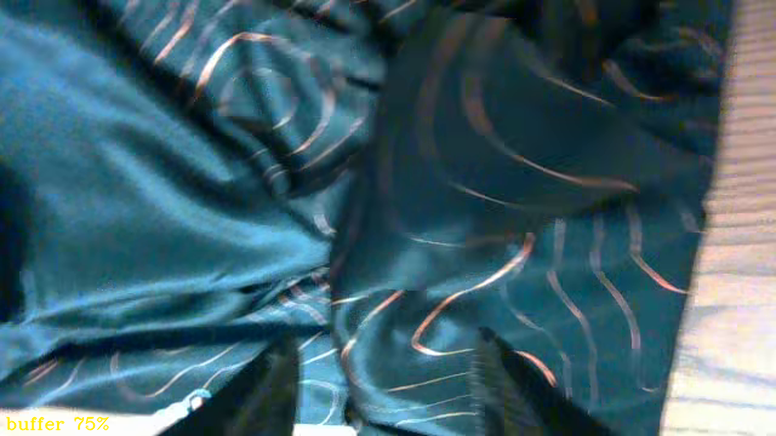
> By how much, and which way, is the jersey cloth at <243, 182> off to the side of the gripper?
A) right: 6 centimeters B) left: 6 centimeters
B
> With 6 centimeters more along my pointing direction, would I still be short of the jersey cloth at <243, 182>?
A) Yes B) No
A
